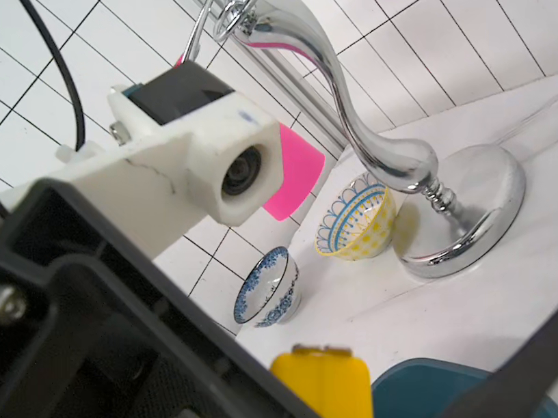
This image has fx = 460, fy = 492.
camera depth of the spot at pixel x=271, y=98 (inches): 33.7
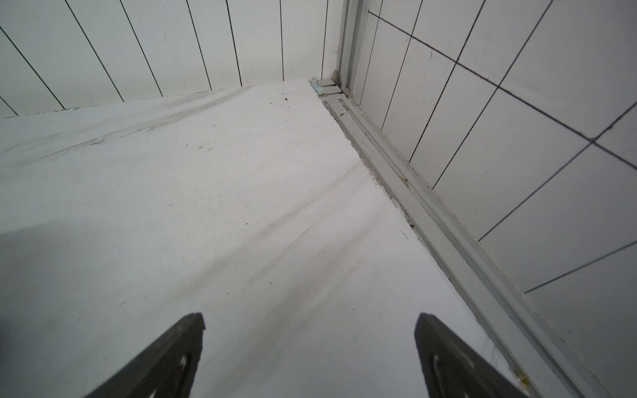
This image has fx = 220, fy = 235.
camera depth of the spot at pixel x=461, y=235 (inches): 8.9
